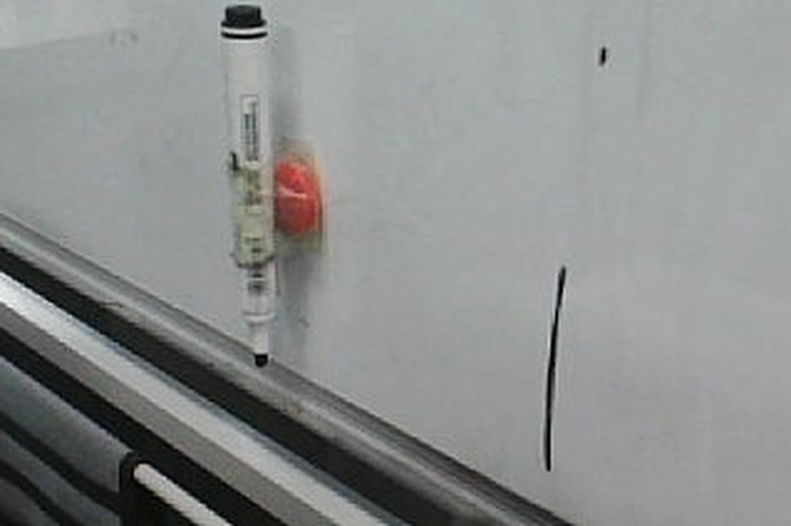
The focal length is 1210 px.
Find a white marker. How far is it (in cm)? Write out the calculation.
Pixel: (251, 162)
Edges: (242, 5), (262, 364)
Size in pixels = sqrt((262 - 242)^2 + (364 - 5)^2) = 360 px
True size: about 13.6 cm
Distance from the camera = focal length * true size / size in pixels = 1210 * 13.6 / 360 = 45.7 cm
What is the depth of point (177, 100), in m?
0.49
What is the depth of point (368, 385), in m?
0.45
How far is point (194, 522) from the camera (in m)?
0.59
